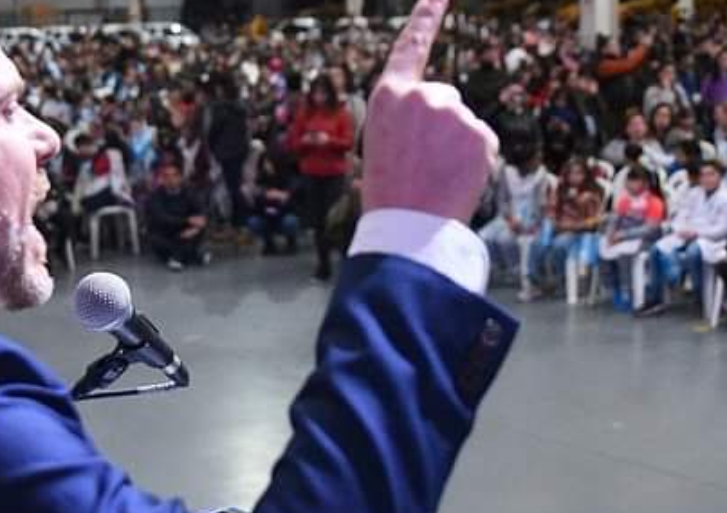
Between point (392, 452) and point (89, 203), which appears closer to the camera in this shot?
point (392, 452)

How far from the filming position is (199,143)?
1011 cm

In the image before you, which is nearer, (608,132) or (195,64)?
(608,132)

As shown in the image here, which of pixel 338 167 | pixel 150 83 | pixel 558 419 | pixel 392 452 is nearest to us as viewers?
pixel 392 452

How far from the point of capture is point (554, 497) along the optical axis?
4520 mm

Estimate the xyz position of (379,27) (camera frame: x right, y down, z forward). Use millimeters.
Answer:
(300, -4028, 23582)

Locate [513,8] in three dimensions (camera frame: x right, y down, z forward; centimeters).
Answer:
(328, -542, 2899)

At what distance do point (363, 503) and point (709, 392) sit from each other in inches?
211

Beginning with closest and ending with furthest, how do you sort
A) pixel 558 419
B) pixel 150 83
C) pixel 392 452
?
pixel 392 452 → pixel 558 419 → pixel 150 83

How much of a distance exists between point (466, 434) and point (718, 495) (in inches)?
156

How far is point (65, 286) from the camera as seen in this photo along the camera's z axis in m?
8.67

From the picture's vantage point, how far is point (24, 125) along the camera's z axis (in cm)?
88

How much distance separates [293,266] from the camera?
9.29 meters

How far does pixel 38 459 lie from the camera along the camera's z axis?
2.28 feet

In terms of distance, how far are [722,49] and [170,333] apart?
607 cm

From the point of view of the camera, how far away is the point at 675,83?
414 inches

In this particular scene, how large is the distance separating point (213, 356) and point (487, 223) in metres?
2.44

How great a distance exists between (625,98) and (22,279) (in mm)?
10104

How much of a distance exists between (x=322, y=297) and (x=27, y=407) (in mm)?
7484

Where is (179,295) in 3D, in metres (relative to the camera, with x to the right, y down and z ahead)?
(-1.15, 0.25, 8.37)

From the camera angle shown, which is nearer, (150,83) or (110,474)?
(110,474)

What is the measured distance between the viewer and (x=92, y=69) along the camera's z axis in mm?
16369

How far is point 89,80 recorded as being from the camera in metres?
15.3
